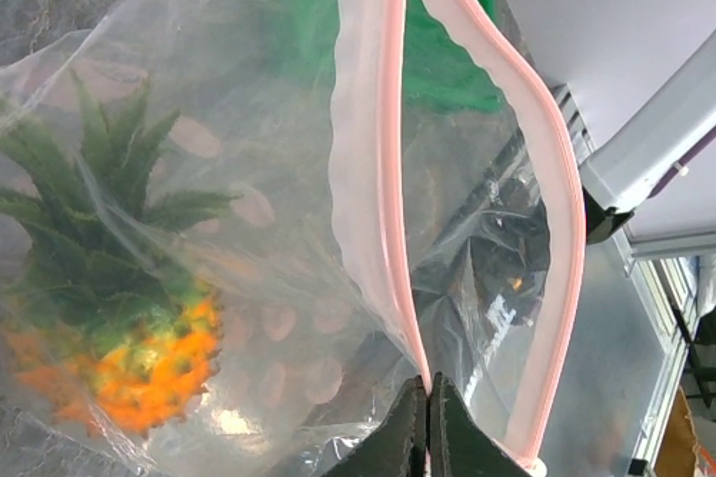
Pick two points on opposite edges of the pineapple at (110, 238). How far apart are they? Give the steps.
Physical size: about 20.3 cm
Endpoints: (103, 104), (122, 429)
Size in the image = sqrt((122 - 103)^2 + (429 - 104)^2) = 326 px
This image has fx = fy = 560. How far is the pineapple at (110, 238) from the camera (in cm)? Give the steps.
Distance = focal length * physical size / size in the image = 560 * 20.3 / 326 = 34.9 cm
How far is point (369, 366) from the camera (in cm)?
49.6
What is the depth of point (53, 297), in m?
0.321
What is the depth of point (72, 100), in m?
0.336
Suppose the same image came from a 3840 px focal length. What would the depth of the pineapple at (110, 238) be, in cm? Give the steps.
Distance = focal length * physical size / size in the image = 3840 * 20.3 / 326 = 239.1 cm
